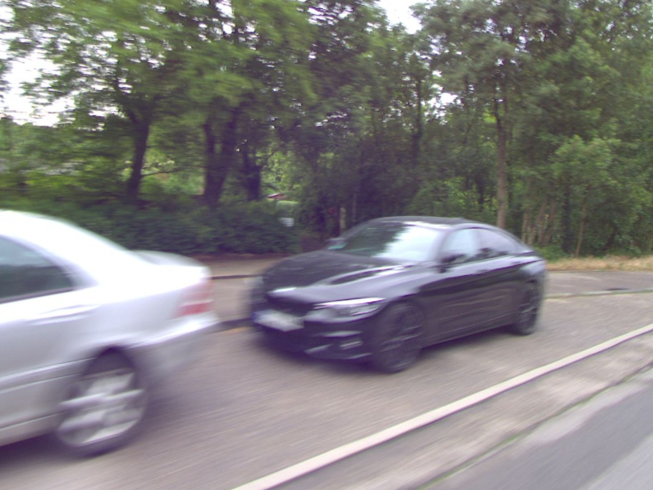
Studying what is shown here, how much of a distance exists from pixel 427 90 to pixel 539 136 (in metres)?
6.23

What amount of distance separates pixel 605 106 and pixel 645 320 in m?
10.8

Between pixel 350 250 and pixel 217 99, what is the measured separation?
7.68m

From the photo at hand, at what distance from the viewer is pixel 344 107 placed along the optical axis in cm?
1708

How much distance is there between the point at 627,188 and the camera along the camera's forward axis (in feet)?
59.8

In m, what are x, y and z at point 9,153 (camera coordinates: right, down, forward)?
(-8.67, -2.38, 14.72)

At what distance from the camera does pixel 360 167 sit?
95.5 feet

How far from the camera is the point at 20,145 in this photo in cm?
1723

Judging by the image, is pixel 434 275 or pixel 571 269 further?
pixel 571 269

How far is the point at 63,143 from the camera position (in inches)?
630

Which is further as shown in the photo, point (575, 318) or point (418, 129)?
point (418, 129)

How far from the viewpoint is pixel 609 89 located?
18097 mm

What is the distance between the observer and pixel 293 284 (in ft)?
18.8

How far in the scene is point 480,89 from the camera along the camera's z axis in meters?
16.9

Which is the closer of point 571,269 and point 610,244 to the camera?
point 571,269

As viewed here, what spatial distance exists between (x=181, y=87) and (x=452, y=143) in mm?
13517

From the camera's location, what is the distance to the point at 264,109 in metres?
14.5

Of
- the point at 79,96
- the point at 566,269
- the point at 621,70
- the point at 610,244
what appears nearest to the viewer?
the point at 79,96

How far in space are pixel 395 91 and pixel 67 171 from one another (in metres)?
12.5

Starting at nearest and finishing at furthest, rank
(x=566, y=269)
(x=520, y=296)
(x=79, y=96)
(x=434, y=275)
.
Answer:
(x=434, y=275) < (x=520, y=296) < (x=79, y=96) < (x=566, y=269)

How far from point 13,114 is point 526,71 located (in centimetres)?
1472

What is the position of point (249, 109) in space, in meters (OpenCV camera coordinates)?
(-1.90, -3.21, 13.96)

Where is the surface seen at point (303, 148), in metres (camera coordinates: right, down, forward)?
(-1.23, -4.94, 30.51)
